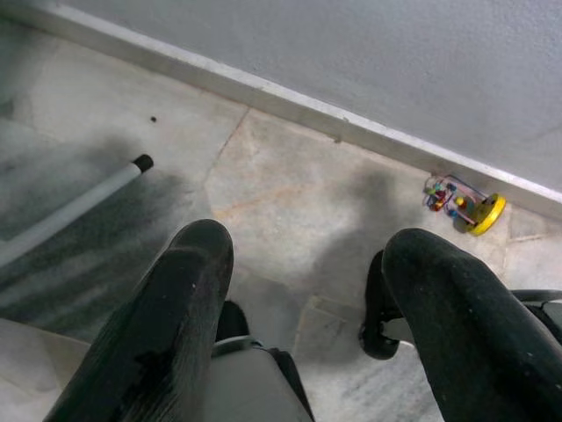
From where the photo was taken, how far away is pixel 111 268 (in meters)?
0.621

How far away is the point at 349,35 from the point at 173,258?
0.406m

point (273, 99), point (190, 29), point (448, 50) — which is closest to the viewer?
point (448, 50)

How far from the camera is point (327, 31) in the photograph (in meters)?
0.411

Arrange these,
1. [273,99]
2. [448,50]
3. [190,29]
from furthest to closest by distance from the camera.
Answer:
[273,99], [190,29], [448,50]

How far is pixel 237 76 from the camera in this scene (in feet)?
1.896

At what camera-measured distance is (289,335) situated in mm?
632

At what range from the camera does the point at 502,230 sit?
2.240 ft

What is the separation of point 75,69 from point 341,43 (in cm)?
50.8

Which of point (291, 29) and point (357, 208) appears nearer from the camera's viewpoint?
point (291, 29)

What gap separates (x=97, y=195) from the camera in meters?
0.567

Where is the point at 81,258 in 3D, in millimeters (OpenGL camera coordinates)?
(-354, -86, -618)

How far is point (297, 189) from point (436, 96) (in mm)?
289

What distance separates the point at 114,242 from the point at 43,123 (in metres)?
0.250

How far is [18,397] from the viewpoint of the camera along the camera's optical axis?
0.572 meters

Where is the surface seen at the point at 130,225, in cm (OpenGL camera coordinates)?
(-27.4, -2.9, -63.2)

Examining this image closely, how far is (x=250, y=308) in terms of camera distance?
2.078 feet

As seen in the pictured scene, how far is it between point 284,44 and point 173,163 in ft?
1.007

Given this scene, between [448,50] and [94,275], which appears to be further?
[94,275]

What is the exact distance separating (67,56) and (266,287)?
55.9 cm

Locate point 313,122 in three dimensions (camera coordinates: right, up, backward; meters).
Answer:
(0.052, 0.155, -0.644)

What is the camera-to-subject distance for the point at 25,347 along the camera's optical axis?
22.95 inches

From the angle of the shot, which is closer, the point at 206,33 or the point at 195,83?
the point at 206,33
